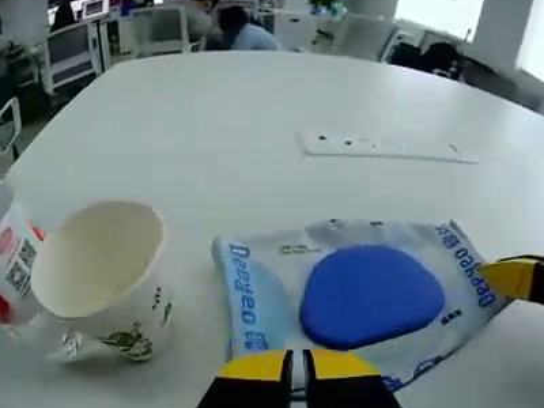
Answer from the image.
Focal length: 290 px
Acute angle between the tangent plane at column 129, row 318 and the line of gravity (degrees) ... 6°
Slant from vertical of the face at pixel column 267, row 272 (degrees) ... 79°
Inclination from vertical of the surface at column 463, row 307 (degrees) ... 80°
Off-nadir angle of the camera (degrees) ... 48°
